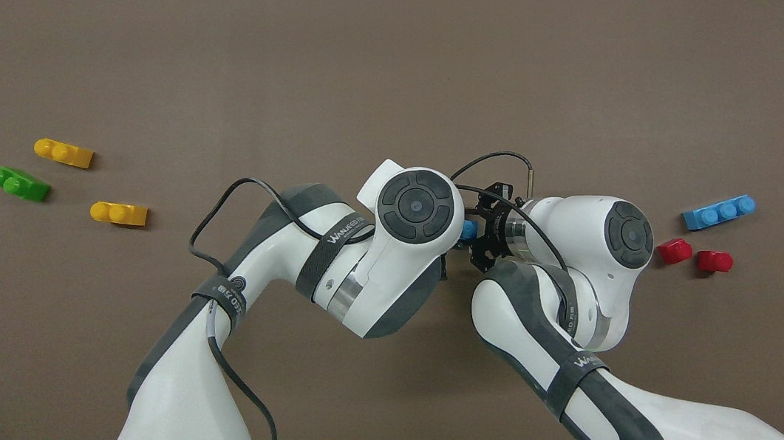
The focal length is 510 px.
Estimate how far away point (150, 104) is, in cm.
87.7
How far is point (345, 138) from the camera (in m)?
0.87
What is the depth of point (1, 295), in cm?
84.2
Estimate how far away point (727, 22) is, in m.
0.89
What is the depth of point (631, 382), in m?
0.82
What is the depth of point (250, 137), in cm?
86.8
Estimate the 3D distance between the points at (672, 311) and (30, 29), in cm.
121.0
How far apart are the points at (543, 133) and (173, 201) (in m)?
0.64
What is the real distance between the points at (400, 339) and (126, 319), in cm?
45.2
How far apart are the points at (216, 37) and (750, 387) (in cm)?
107.0
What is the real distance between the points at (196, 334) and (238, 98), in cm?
56.9
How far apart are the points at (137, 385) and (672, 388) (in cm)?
76.5
